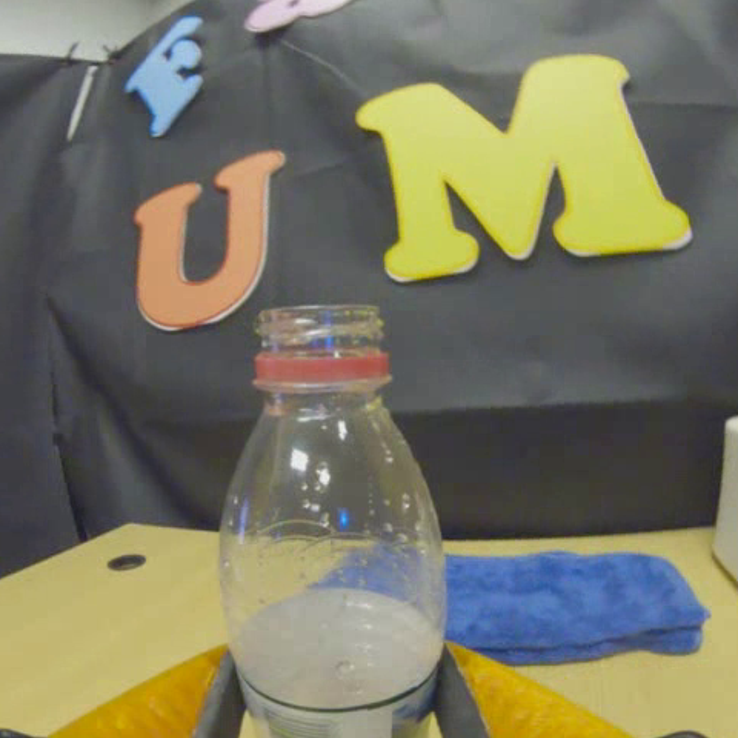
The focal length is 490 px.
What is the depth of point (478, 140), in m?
0.506
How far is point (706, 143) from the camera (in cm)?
35.3
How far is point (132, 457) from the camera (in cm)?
90.5
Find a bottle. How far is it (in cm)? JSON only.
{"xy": [332, 557], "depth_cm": 10.3}
